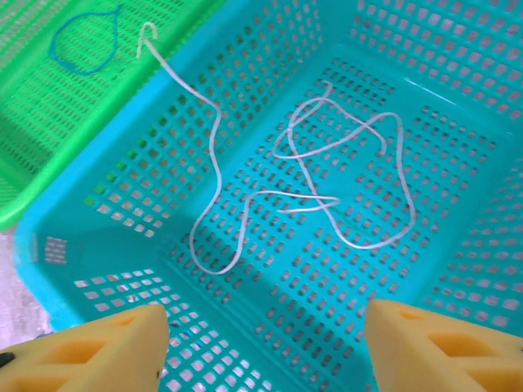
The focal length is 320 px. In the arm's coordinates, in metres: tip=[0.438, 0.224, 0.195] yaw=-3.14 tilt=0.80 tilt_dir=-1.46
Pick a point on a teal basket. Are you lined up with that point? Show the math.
Teal basket: pixel (274, 324)
Where the gripper would land if it went straight down: (290, 314)
Error right in the picture ≈ -0.012 m
Error up in the picture ≈ -0.007 m
Picture right, in the arm's axes = (cos(yaw), sin(yaw)) = (cos(-3.14), sin(-3.14)) = (-1.000, -0.002)
Picture up, in the arm's axes = (-sin(yaw), cos(yaw)) = (0.002, -1.000)
Move = error right × picture right + error up × picture up = -0.012 × (-1.000, -0.002) + (-0.007) × (0.002, -1.000) = (0.012, 0.007) m
Target = tip + move = (0.438, 0.224) + (0.012, 0.007) = (0.450, 0.231) m
Distance to move = √(0.012² + 0.007²) = 0.014 m
Lined up (within 0.02 m)? 0.014 < 0.02, so yes
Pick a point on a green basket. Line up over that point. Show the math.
Green basket: pixel (53, 108)
Where the gripper would land if it went straight down: (290, 314)
Error right in the picture ≈ -0.249 m
Error up in the picture ≈ 0.214 m
Picture right, in the arm's axes = (cos(yaw), sin(yaw)) = (cos(-3.14), sin(-3.14)) = (-1.000, -0.002)
Picture up, in the arm's axes = (-sin(yaw), cos(yaw)) = (0.002, -1.000)
Move = error right × picture right + error up × picture up = -0.249 × (-1.000, -0.002) + 0.214 × (0.002, -1.000) = (0.249, -0.214) m
Target = tip + move = (0.438, 0.224) + (0.249, -0.214) = (0.687, 0.010) m
Distance to move = √(0.249² + (-0.214)²) = 0.328 m
Lined up already (within 0.02 m)? 0.328 ≥ 0.02, so no
